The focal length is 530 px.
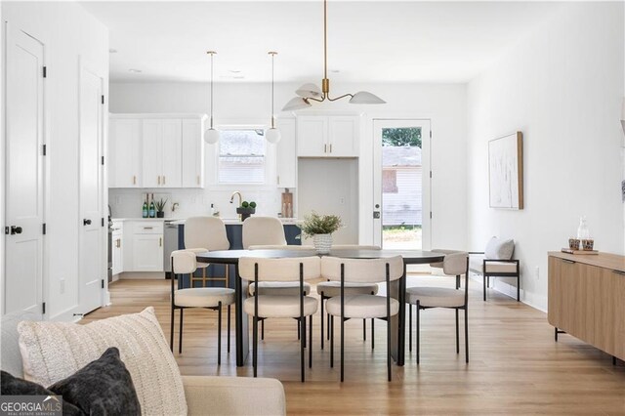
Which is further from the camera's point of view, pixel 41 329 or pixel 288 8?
pixel 288 8

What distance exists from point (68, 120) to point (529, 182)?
500 centimetres

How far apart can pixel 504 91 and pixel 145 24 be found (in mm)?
4555

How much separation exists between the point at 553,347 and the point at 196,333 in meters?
2.97

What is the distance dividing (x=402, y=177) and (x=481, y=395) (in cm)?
593

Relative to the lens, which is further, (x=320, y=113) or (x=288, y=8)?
(x=320, y=113)

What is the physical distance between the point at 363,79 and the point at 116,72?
381 centimetres

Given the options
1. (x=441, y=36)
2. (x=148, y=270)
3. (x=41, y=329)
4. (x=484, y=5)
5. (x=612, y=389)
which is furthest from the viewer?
(x=148, y=270)

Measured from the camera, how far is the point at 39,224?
456 cm

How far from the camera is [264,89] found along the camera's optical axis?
8773mm

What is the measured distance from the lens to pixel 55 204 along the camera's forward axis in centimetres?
485

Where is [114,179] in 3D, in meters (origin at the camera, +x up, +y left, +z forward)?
(0.45, 3.12, 8.45)

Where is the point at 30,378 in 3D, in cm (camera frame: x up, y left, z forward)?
(-41, 68, 129)

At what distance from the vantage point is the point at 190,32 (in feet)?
20.3

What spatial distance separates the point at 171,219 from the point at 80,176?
2.84 m

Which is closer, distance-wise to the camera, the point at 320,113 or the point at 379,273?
the point at 379,273

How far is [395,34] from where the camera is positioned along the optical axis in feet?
20.5

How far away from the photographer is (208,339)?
4.50 meters

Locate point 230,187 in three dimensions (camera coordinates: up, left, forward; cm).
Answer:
(33, 133, 872)

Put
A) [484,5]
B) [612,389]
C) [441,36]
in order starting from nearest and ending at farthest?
[612,389], [484,5], [441,36]

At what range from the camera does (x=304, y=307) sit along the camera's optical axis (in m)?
3.53

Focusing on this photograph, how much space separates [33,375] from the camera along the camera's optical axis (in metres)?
1.29

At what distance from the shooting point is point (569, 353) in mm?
4055
